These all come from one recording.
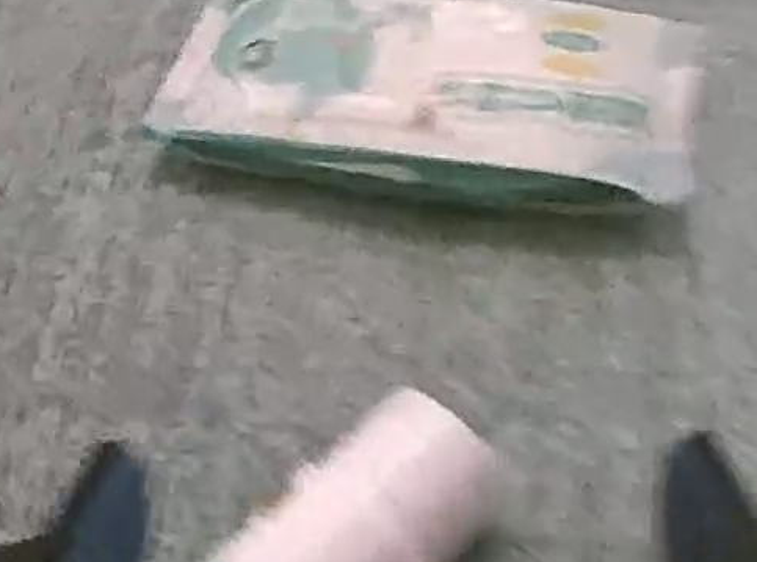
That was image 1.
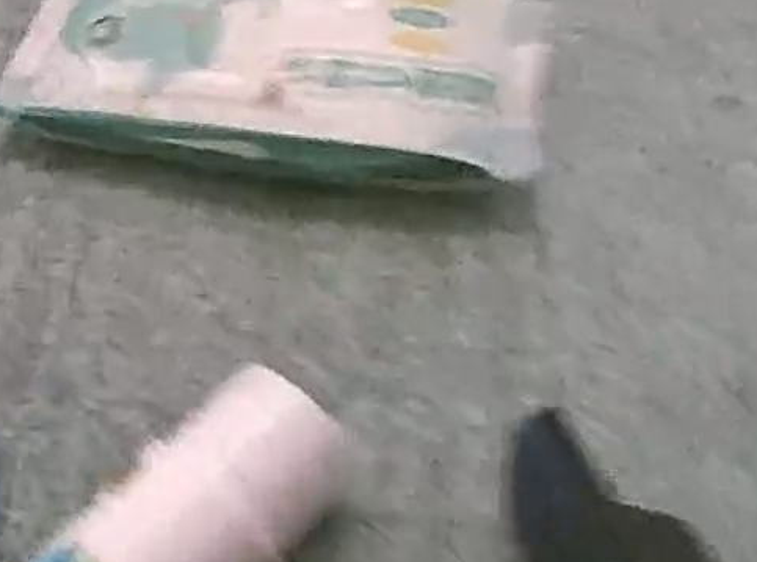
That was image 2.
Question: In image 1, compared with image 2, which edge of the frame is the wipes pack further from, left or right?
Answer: left

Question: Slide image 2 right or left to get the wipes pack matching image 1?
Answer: right

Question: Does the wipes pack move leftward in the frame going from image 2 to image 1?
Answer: no

